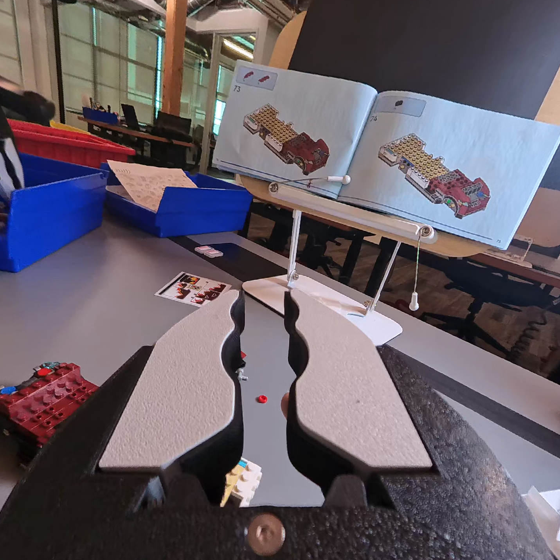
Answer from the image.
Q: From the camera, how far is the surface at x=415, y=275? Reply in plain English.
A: Relative to the camera, the surface at x=415, y=275 sits at a depth of 387.1 centimeters.
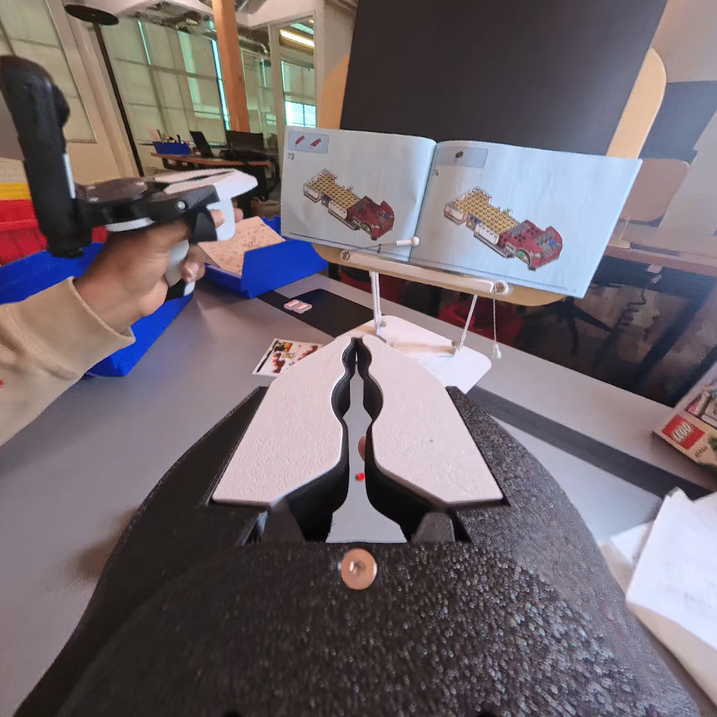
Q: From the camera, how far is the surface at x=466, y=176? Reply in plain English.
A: Relative to the camera, the surface at x=466, y=176 sits at a depth of 31.3 centimeters.
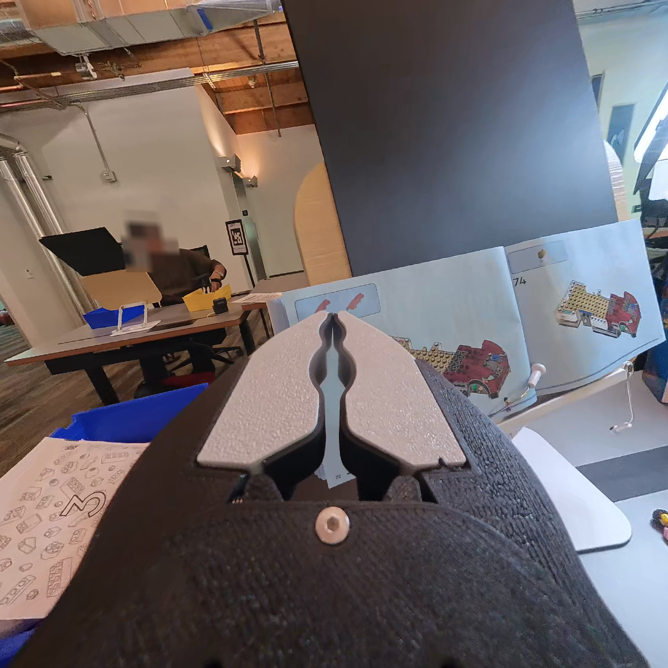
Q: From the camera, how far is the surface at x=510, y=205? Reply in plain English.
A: Relative to the camera, the surface at x=510, y=205 sits at a depth of 23.1 centimeters.
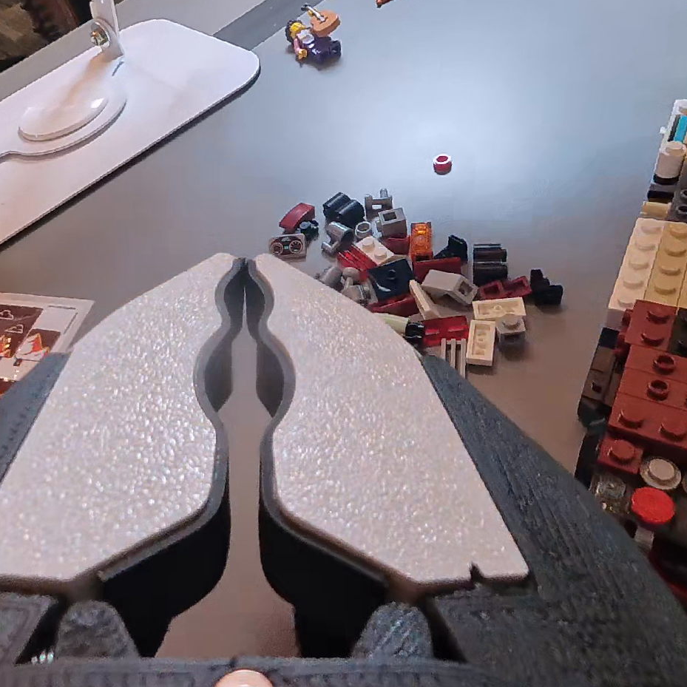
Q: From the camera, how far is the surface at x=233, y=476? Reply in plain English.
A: Relative to the camera, the surface at x=233, y=476 sits at a depth of 19.4 centimeters.
